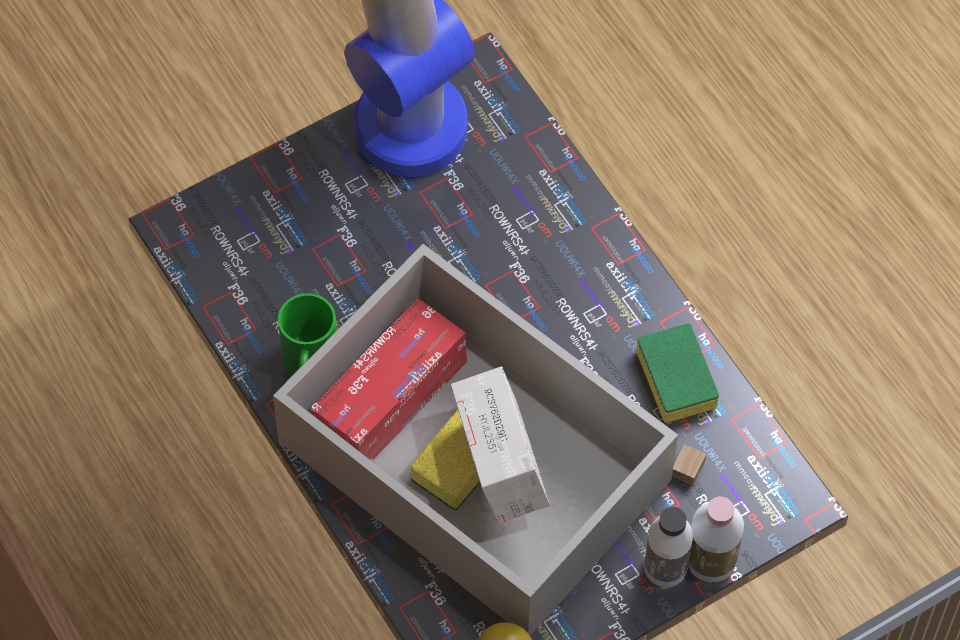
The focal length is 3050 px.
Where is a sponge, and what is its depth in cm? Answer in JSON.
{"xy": [677, 372], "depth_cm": 357.1}
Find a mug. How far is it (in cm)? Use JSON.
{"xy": [304, 329], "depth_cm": 361.1}
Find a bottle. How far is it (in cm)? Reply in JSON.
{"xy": [668, 548], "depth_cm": 339.2}
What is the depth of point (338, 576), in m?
4.369
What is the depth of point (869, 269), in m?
4.612
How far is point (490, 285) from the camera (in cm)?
366.1
